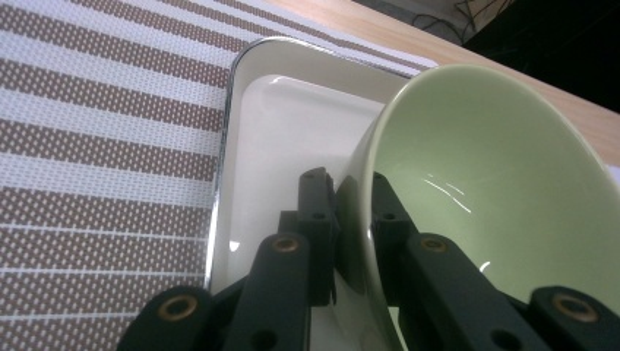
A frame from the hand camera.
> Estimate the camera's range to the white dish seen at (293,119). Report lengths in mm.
About 155 mm.
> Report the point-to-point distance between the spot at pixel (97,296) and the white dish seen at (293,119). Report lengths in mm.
About 104 mm, straight-line.
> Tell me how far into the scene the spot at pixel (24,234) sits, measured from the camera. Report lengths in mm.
I'd say 97 mm.
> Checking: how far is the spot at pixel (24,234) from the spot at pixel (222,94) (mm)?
About 86 mm.
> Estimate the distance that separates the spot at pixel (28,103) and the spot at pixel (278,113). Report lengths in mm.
Approximately 93 mm.
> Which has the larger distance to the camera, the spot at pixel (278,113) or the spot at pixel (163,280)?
The spot at pixel (278,113), by depth.
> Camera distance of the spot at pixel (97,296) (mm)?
Depth: 99 mm.
